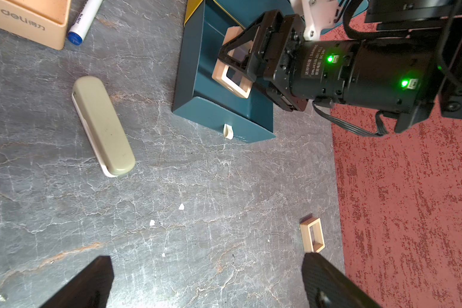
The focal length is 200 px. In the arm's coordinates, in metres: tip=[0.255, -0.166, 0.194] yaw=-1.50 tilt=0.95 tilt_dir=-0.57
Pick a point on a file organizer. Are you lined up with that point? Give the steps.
File organizer: pixel (17, 12)
Going straight down, the gripper lands at: (107, 228)
Offset right in the picture: about -0.105 m
Offset up in the picture: about 0.184 m
Picture right, in the arm's axes = (cos(yaw), sin(yaw)) = (cos(-1.50), sin(-1.50)) = (0.071, -0.997)
Picture up, in the arm's axes = (-sin(yaw), cos(yaw)) = (0.997, 0.071)
Move = offset right * picture right + offset up * picture up = -0.105 * (0.071, -0.997) + 0.184 * (0.997, 0.071) = (0.176, 0.118) m
Goal = tip + move = (0.255, -0.166) + (0.176, 0.118) = (0.431, -0.048) m
Length of the move = sqrt(0.176^2 + 0.118^2) = 0.212 m
Lined up (within 0.02 m)? 0.212 >= 0.02, so no
